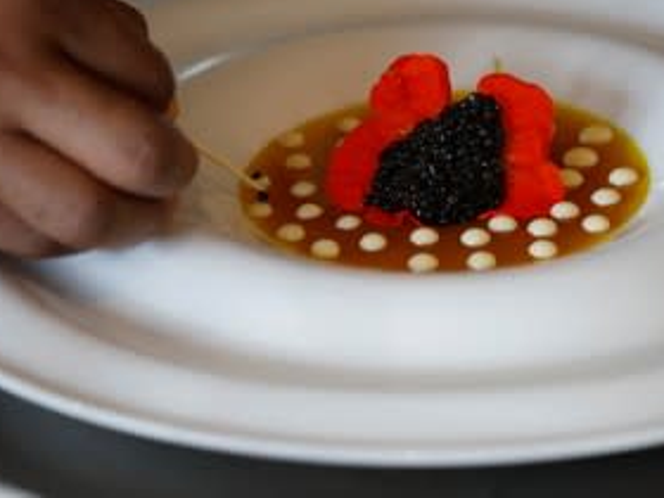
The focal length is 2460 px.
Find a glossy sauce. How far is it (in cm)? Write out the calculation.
Location: (449, 247)
Endpoints: (245, 209), (643, 195)
Size in pixels = sqrt((643 - 245)**2 + (209 - 195)**2) = 398 px
Physical size ~ 10.2 cm
Depth = focal length * physical size / size in pixels = 2460 * 10.2 / 398 = 63.0 cm
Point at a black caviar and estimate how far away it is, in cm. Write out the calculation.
Location: (444, 164)
Endpoints: (382, 209), (501, 124)
Size in pixels = sqrt((501 - 382)**2 + (209 - 124)**2) = 146 px
Physical size ~ 3.7 cm
Depth = focal length * physical size / size in pixels = 2460 * 3.7 / 146 = 62.3 cm
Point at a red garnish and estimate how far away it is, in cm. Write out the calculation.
Location: (428, 100)
Endpoints: (347, 136), (551, 138)
Size in pixels = sqrt((551 - 347)**2 + (138 - 136)**2) = 204 px
Physical size ~ 5.2 cm
Depth = focal length * physical size / size in pixels = 2460 * 5.2 / 204 = 62.7 cm
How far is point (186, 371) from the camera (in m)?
0.54
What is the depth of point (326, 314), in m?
0.56
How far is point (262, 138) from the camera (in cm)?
66.4
